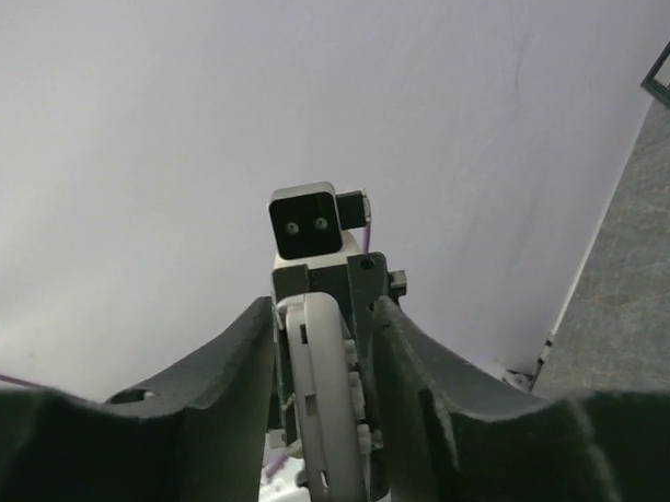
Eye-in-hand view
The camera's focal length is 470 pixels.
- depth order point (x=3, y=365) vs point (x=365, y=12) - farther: point (x=3, y=365)
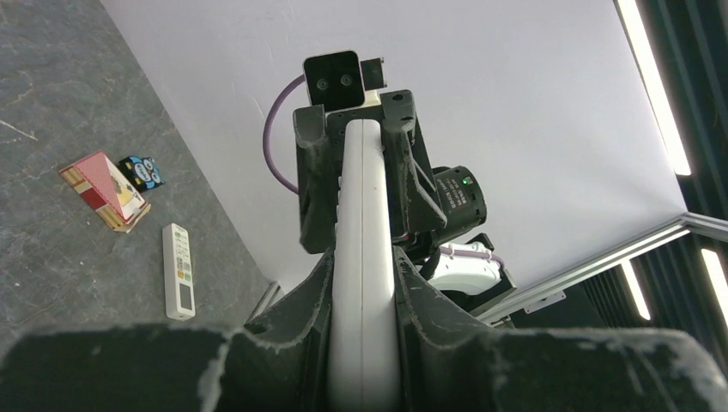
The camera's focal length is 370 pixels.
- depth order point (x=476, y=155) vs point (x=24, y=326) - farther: point (x=476, y=155)
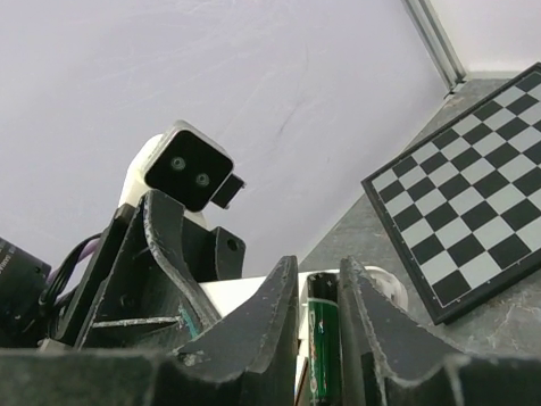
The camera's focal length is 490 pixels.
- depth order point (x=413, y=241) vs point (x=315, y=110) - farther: point (x=315, y=110)
